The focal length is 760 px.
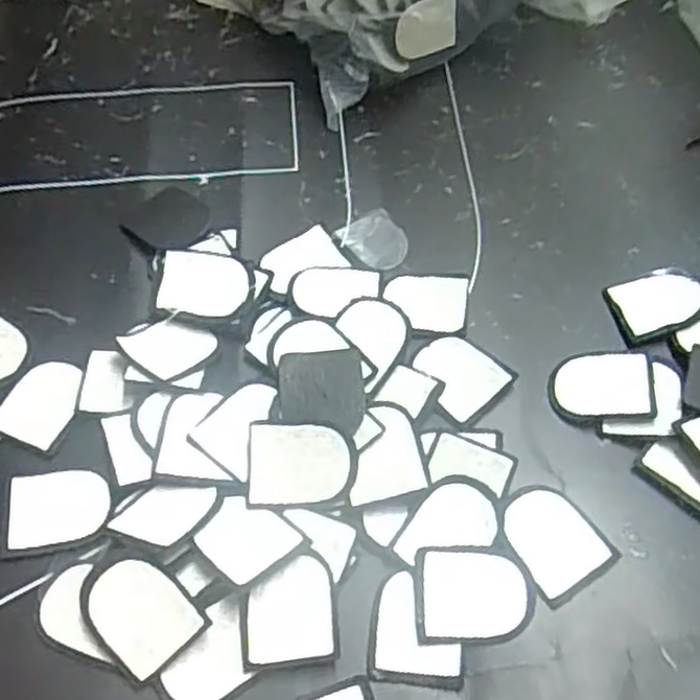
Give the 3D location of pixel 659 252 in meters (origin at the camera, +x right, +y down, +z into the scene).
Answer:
(0.117, -0.037, 0.286)

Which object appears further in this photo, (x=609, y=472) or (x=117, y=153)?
(x=117, y=153)

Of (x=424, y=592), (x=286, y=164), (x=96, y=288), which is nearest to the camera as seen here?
(x=424, y=592)

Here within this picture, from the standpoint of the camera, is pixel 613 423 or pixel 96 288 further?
pixel 96 288

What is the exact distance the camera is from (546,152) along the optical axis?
0.315m

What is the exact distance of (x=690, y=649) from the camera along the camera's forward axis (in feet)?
0.689

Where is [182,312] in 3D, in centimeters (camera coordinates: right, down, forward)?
(-5.8, -1.3, 26.9)

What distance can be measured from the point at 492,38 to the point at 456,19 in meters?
0.025

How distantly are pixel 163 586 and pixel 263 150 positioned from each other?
0.180 metres

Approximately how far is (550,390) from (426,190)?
0.098 m

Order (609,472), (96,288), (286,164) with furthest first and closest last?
(286,164), (96,288), (609,472)

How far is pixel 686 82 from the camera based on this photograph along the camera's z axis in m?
0.331

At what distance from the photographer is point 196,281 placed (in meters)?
0.273

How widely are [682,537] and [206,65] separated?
0.271 m

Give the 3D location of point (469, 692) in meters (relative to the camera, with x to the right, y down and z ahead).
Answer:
(0.033, 0.096, 0.209)

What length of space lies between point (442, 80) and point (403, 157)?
4.6 centimetres

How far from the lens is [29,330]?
275mm

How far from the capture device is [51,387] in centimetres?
26.9

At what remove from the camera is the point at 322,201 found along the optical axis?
0.998ft

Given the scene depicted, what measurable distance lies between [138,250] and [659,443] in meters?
0.198

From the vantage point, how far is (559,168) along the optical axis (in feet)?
1.012

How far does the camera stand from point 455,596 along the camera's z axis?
217 millimetres

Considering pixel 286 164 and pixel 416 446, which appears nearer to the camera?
pixel 416 446
